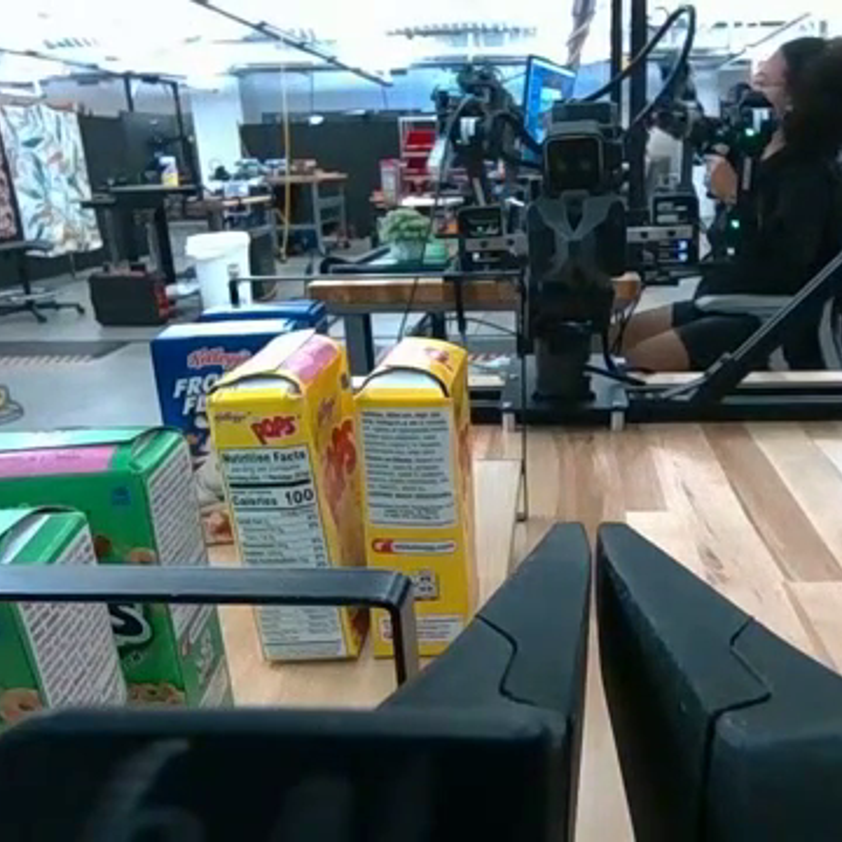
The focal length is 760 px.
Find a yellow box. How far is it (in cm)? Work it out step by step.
Location: (412, 396)
Edges: (366, 499), (472, 494)
Apparent span = sqrt((472 - 366)**2 + (499 - 494)**2) = 106 px
Physical span ~ 4.5 cm
Distance from the camera = focal length * physical span / apparent span = 760 * 4.5 / 106 = 32.3 cm
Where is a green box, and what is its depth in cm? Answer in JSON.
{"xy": [99, 471], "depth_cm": 22.9}
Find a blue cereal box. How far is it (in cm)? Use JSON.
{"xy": [199, 349], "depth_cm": 40.5}
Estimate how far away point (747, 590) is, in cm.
47.1
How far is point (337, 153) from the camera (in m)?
4.734
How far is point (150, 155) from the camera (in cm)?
464.6
